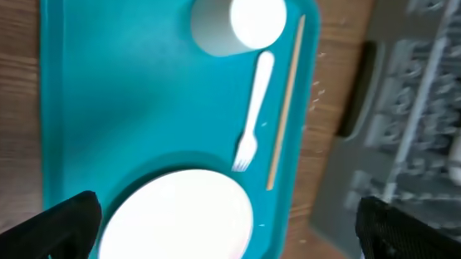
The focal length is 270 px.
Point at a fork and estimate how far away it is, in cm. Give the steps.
Pixel: (247, 146)
Edge pixels: (241, 171), (269, 51)
Span in pixels = sqrt((269 - 241)^2 + (171 - 51)^2) = 123 px
True span ≈ 16.0 cm
Distance = focal length * true span / span in pixels = 270 * 16.0 / 123 = 35.1 cm
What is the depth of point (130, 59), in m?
0.276
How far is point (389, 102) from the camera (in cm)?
36.2
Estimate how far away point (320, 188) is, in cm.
43.4
